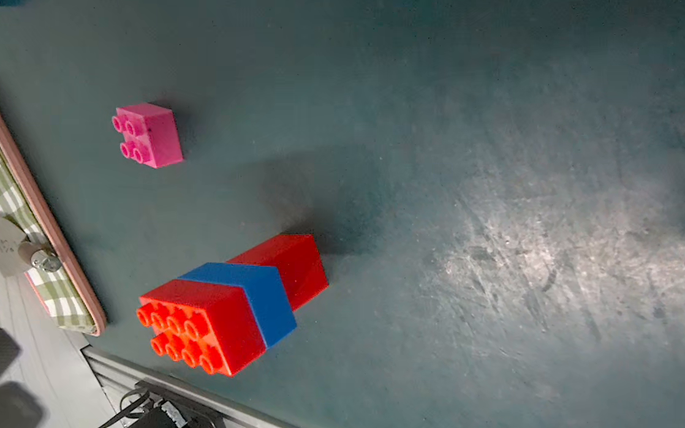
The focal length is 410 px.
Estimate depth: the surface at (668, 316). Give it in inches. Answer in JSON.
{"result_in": 5.0}
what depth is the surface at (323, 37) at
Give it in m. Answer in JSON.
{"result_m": 0.193}
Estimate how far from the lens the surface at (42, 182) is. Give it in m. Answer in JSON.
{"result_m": 0.527}
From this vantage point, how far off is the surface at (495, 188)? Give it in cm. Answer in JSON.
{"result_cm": 15.8}
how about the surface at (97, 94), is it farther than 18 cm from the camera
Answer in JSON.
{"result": true}
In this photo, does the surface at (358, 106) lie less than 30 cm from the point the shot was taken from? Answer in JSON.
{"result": true}
